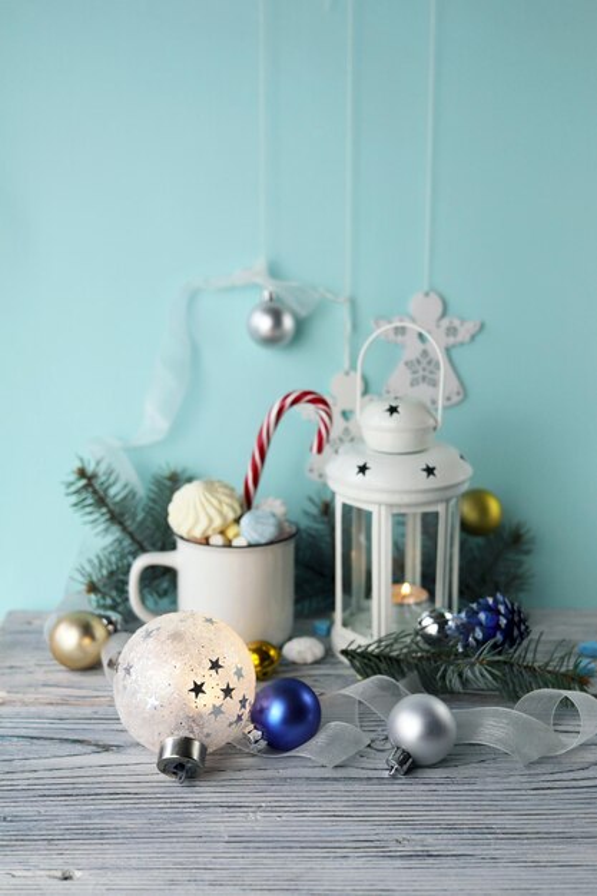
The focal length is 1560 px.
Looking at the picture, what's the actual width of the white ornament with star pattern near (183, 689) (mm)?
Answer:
About 91 mm
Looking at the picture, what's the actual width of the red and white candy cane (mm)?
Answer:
About 49 mm
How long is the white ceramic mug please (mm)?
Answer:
About 123 mm
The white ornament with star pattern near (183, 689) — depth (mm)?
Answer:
About 993 mm
